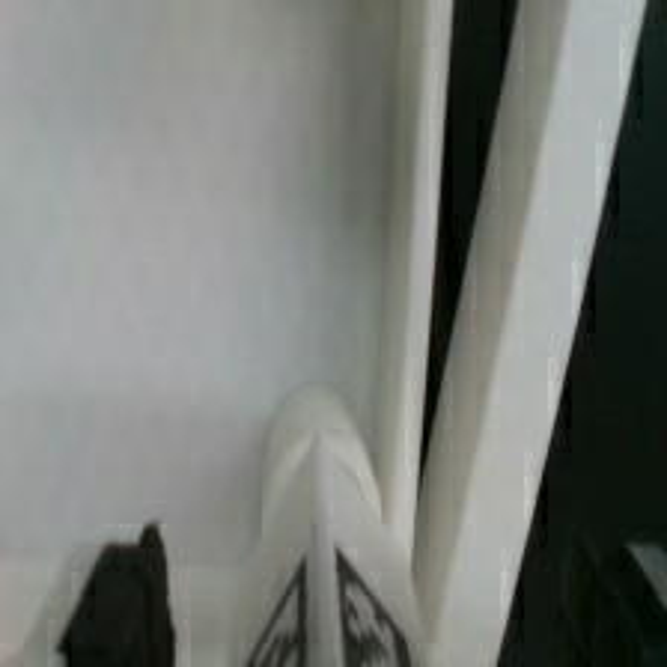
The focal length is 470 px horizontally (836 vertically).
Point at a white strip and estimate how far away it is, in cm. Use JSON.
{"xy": [567, 78], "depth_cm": 11.9}
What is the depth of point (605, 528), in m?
0.171
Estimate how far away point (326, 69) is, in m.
0.137
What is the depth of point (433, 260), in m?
0.145
